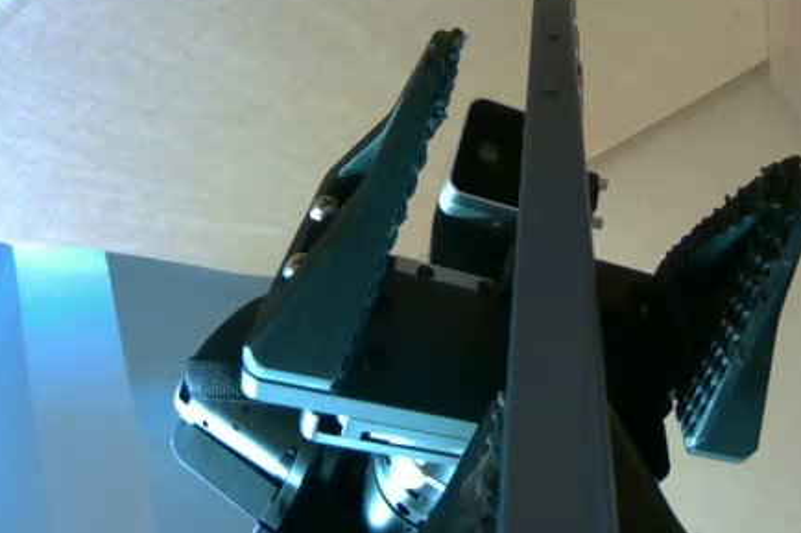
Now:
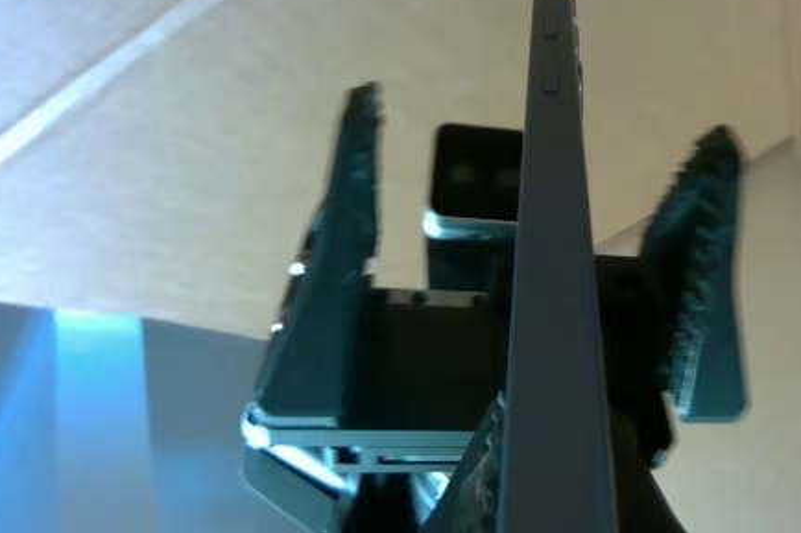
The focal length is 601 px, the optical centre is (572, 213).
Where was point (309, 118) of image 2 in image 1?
[260, 34]
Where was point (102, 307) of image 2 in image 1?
[54, 239]
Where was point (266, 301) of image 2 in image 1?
[231, 232]
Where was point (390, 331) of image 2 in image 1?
moved
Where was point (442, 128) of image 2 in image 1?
moved
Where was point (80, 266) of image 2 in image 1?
[24, 196]
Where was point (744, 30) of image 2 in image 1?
out of view
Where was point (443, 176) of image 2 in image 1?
moved
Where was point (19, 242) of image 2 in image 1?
out of view
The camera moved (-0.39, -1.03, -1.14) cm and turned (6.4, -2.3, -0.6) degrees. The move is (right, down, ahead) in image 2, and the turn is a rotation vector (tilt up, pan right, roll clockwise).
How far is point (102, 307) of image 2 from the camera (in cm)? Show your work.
Same point in image 1: (54, 239)
Lens distortion: small
With the camera's turn undone = (54, 239) rotated by (-6.4, 2.3, 0.6) degrees = (89, 300)
Shift in x = 89 - 102 = -13 px
Pixels from centre = 89 - 572 = -483 px
Depth = (focal length · move right - pixels from centre · move ahead) / shift = (601 · (-0.39) - (-483) · (-1.14)) / (-13) = (-234.39 - 550.62) / (-13) = -785.01 / (-13) = 60.4 cm
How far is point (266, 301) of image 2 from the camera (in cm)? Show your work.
Same point in image 1: (231, 232)
Lens distortion: small
With the camera's turn undone = (231, 232) rotated by (-6.4, 2.3, 0.6) degrees = (259, 295)
Shift in x = 259 - 266 = -7 px, too small to triangulate
Estimated depth ≈ 71.3 cm
